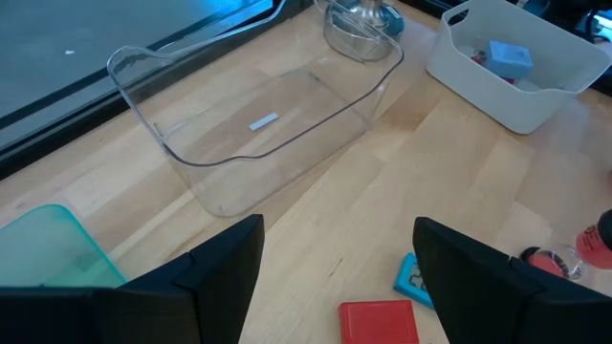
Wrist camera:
Aligning the fingers with the white bin at x=521, y=104, as seen in the wrist camera, takes a vertical move of 0.7 cm up.
My fingers reach the red block at x=377, y=321 once I move 4.6 cm right, 14.6 cm down and 10.3 cm forward.
The white bin at x=521, y=104 is positioned to the gripper's right.
